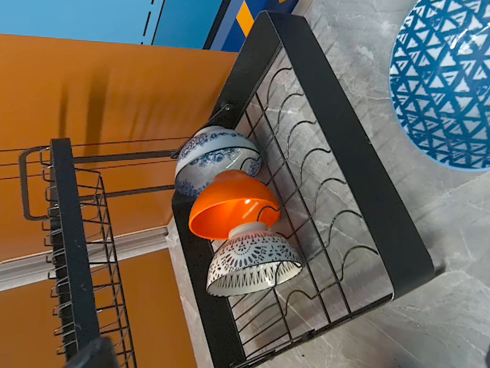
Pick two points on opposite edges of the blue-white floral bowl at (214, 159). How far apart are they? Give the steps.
Actual span ≈ 10.1 cm
Edge pixels: (175, 171), (254, 143)
Span in pixels = √((254 - 175)² + (171 - 143)²) = 84 px
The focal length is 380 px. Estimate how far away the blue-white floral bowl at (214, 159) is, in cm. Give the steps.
Distance from the camera = focal length × actual span / span in pixels = 380 × 10.1 / 84 = 45.7 cm
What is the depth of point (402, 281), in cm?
28.6
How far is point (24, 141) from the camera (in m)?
0.497
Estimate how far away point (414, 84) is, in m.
0.283
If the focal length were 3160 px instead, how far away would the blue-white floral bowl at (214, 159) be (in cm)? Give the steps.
Distance from the camera = focal length × actual span / span in pixels = 3160 × 10.1 / 84 = 380.0 cm
